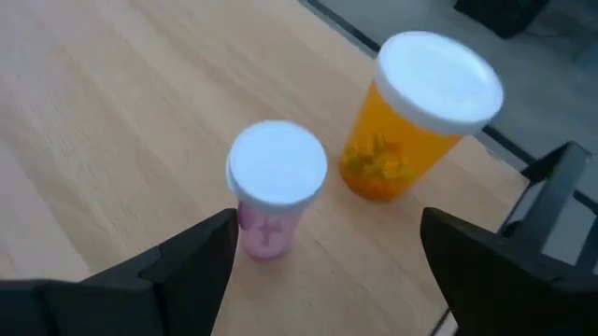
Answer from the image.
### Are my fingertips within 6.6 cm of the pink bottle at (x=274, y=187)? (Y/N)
Y

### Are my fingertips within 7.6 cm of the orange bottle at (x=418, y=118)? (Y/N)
Y

